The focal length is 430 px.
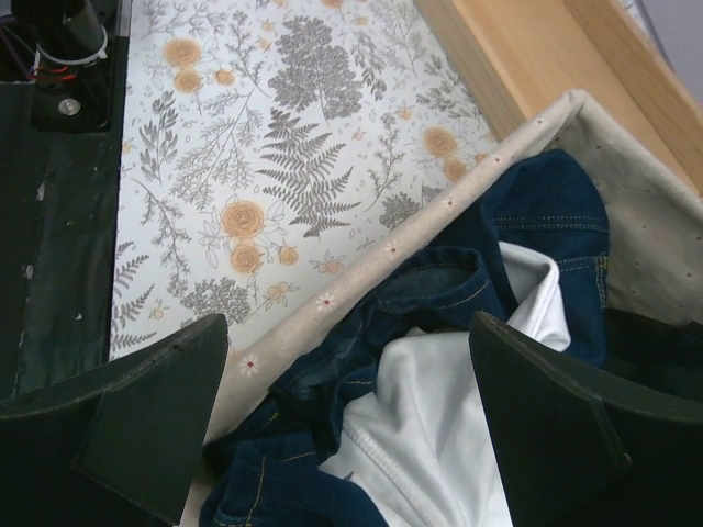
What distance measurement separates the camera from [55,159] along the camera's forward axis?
41.0 centimetres

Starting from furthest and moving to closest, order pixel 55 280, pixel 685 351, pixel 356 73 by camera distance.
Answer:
pixel 356 73, pixel 55 280, pixel 685 351

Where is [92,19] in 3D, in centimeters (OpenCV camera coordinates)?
(-25.2, -24.3, 41.6)

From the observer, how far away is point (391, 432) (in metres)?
0.272

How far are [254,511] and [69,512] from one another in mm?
102

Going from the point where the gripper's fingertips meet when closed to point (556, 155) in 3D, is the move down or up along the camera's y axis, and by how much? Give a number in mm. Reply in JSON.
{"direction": "up", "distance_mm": 101}

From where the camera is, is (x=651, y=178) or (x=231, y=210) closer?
(x=651, y=178)

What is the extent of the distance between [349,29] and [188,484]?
0.546 m

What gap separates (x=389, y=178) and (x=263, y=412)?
0.910ft

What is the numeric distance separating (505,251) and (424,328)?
0.084 m

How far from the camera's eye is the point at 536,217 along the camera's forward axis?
32.4cm

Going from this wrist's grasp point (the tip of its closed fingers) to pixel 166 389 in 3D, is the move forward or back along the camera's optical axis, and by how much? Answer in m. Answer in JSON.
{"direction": "back", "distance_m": 0.048}

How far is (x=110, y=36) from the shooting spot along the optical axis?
462 mm

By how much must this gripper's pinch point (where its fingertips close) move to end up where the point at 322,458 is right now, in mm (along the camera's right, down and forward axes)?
(-16, 95, 110)

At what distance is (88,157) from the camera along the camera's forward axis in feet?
1.377

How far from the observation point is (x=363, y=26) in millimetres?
534

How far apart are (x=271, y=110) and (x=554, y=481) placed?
0.456m

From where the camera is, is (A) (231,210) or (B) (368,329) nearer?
(B) (368,329)

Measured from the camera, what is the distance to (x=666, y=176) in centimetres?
28.7

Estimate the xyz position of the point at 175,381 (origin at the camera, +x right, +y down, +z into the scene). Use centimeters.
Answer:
(-4.4, 2.8, 10.6)

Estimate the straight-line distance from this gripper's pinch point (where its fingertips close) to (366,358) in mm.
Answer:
165

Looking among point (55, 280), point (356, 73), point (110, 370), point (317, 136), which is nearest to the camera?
point (110, 370)

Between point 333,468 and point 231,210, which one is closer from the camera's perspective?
point 333,468

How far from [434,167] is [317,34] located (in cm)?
21.9

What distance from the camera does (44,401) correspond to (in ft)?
0.242

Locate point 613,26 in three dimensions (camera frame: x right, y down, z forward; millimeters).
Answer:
(343, -316, 559)

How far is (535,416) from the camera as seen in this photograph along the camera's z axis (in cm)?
9.7
